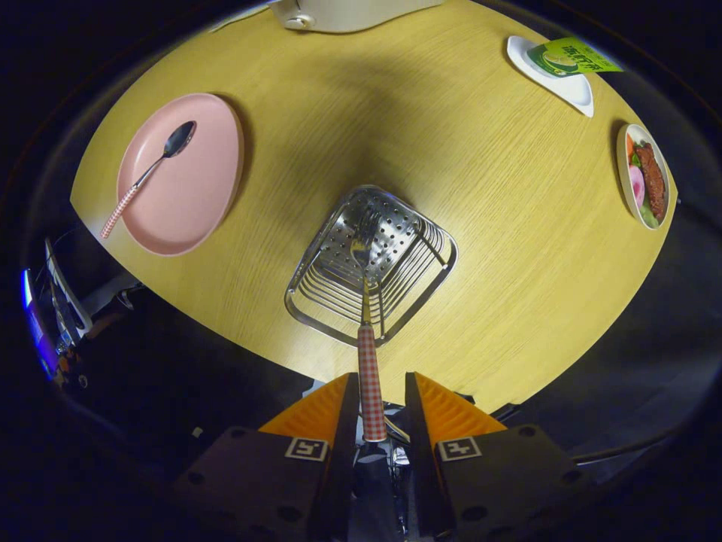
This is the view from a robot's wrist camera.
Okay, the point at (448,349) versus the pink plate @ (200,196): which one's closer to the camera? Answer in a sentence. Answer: It looks like the pink plate @ (200,196) is nearer.
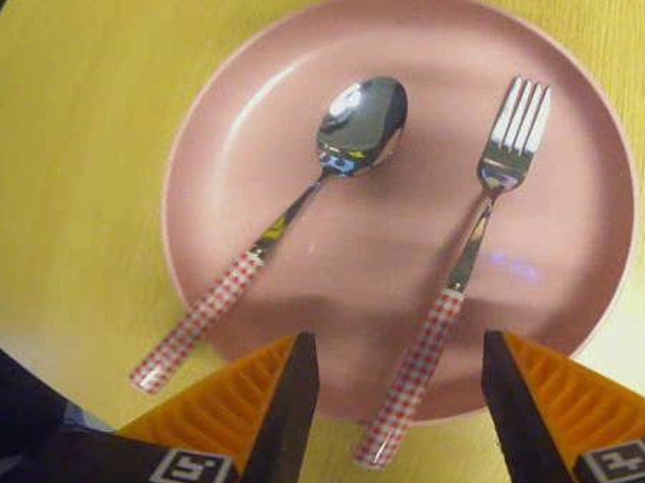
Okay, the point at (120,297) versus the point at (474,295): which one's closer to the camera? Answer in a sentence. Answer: It looks like the point at (474,295) is nearer.
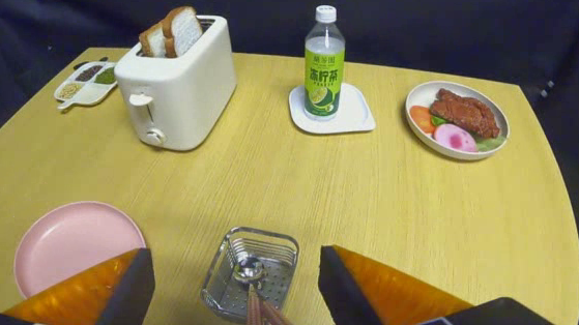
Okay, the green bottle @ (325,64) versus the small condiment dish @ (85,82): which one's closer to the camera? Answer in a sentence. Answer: It looks like the green bottle is nearer.
